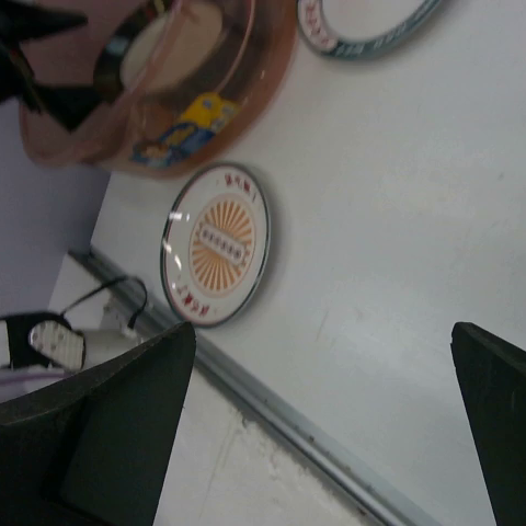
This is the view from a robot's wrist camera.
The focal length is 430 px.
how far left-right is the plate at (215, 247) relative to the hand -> 5.2 inches to the left.
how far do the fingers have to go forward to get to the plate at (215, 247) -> 11.3 inches.
